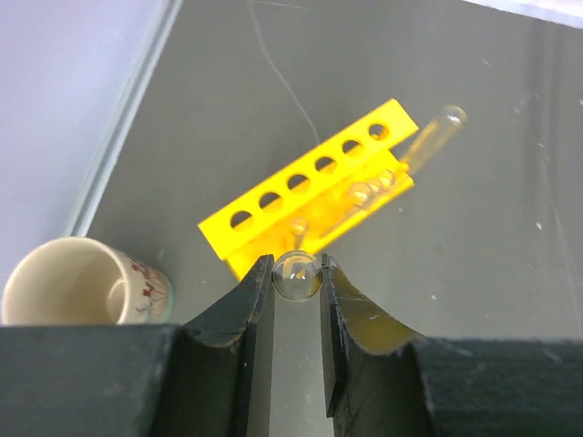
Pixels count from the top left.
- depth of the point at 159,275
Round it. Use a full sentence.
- The picture puts the point at 159,275 at a depth of 0.37m.
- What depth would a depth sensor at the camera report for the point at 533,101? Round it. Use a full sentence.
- Looking through the camera, the point at 533,101 is about 0.46m away.
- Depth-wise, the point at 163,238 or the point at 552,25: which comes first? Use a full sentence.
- Comparing the point at 163,238 with the point at 552,25, the nearer to the camera is the point at 163,238.
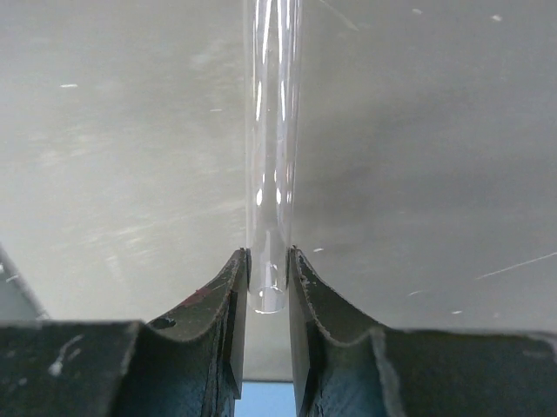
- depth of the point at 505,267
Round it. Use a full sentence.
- The picture puts the point at 505,267 at a depth of 0.16m.
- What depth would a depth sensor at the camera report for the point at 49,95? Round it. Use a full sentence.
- Looking through the camera, the point at 49,95 is about 0.16m away.
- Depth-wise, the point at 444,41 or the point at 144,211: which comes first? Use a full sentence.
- Comparing the point at 444,41 with the point at 144,211, the nearer to the camera is the point at 444,41.
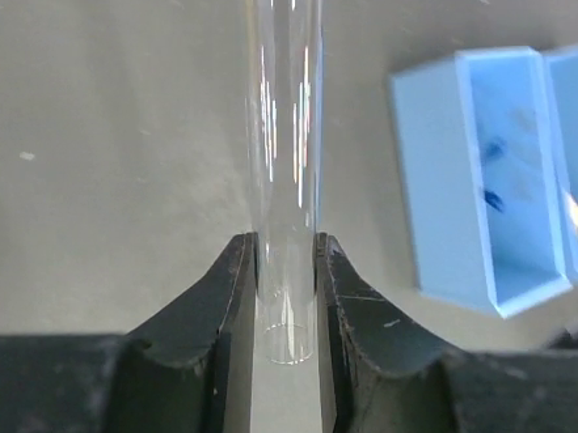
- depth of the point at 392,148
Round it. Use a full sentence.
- The picture puts the point at 392,148 at a depth of 0.38m.
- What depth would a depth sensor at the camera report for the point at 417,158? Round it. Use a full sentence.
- Looking through the camera, the point at 417,158 is about 0.36m away.
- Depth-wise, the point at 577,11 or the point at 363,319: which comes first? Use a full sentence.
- Comparing the point at 577,11 with the point at 363,319, the nearer to the camera is the point at 363,319.
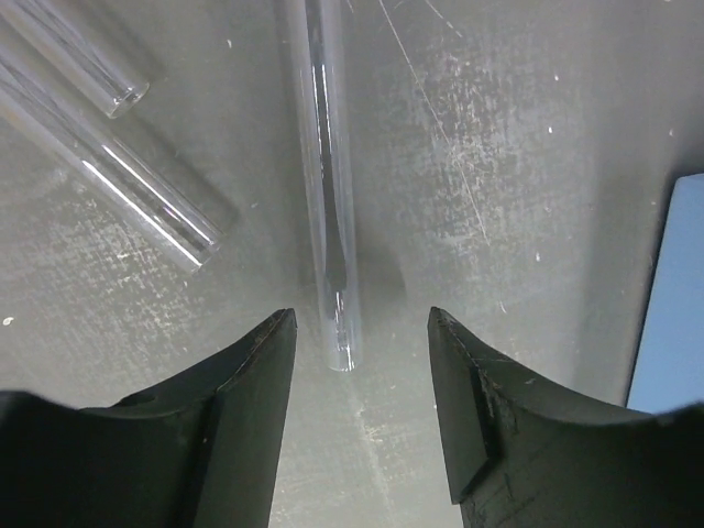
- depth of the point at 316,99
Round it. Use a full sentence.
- The picture puts the point at 316,99 at a depth of 0.13m.
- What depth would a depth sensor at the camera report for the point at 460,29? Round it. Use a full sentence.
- Looking through the camera, the point at 460,29 is about 0.13m away.
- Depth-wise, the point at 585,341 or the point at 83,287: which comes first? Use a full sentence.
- Comparing the point at 585,341 with the point at 83,287, the nearer to the camera is the point at 83,287.
